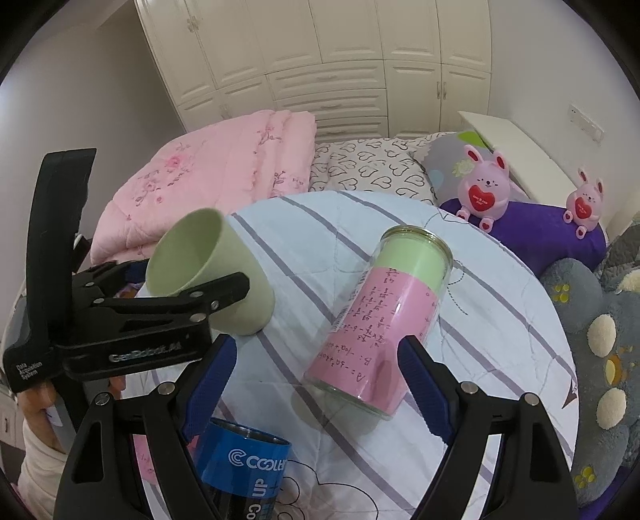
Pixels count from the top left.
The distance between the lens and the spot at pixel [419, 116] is fifty-four inches.
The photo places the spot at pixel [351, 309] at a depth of six inches.
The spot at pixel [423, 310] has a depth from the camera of six inches.
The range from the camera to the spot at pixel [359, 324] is six inches.
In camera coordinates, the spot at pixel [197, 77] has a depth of forty-eight inches.
